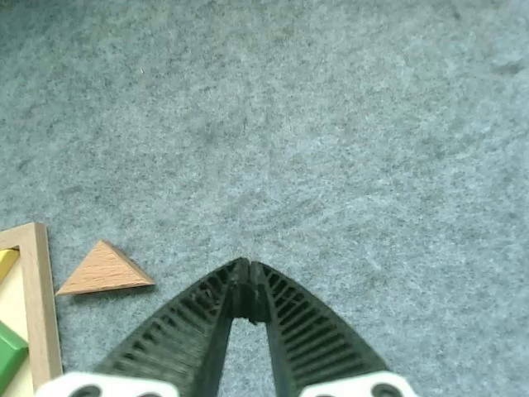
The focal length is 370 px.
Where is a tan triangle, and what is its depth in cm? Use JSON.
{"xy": [105, 269], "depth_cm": 17.9}
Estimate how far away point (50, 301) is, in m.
0.188
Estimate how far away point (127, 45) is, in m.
0.221
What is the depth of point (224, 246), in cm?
18.4
